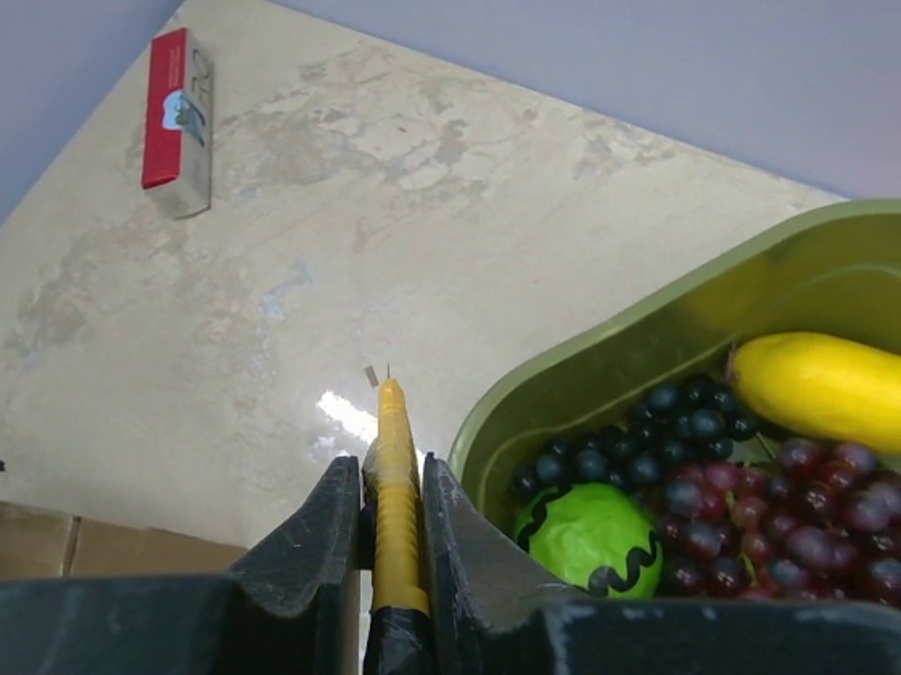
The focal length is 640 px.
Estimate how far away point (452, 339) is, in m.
0.49
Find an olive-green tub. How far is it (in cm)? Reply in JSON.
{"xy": [821, 272], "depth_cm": 31.7}
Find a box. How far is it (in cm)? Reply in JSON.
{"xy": [177, 129], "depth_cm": 57.6}
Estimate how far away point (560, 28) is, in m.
0.48
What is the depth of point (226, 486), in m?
0.51
